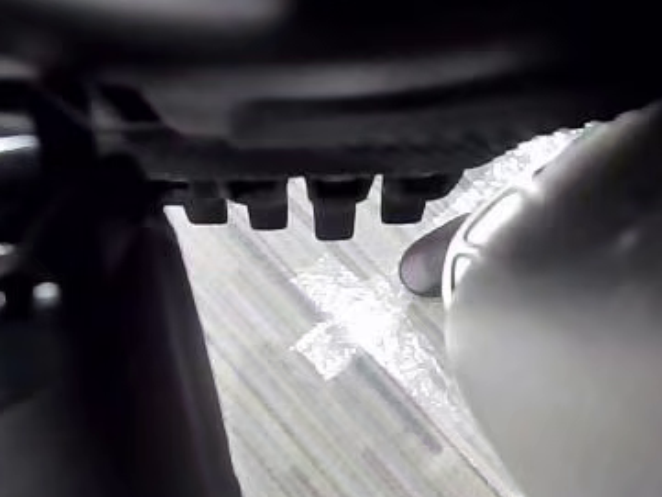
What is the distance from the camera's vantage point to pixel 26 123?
0.049 meters

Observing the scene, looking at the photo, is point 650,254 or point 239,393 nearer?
point 650,254

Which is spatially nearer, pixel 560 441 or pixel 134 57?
pixel 134 57

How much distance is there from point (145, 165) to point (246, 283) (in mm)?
537

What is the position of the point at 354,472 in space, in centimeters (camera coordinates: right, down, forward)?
(2.5, 23.7, 58.6)

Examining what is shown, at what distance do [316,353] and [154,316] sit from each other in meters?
0.542

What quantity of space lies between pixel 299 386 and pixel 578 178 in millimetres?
538

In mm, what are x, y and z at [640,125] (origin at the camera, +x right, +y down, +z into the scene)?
(52, -21, 104)

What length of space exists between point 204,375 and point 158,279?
0.87 inches

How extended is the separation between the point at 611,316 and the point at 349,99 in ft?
0.186

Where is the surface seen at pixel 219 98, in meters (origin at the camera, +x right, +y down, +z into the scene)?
(-0.011, -0.015, 0.055)

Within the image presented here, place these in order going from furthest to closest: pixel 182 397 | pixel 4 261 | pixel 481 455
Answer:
pixel 481 455 → pixel 182 397 → pixel 4 261

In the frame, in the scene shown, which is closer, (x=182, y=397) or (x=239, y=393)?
(x=182, y=397)

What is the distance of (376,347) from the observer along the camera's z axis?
1.916ft

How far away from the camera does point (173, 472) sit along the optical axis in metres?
0.061

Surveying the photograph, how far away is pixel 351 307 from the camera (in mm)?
587

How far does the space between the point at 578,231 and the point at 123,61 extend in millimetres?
62

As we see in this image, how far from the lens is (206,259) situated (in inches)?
23.73

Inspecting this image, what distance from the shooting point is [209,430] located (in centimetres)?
7.5

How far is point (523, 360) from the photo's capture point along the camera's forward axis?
0.124 metres

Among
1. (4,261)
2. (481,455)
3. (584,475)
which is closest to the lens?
(4,261)

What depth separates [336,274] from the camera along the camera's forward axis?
0.588 m

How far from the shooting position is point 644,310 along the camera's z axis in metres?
0.078
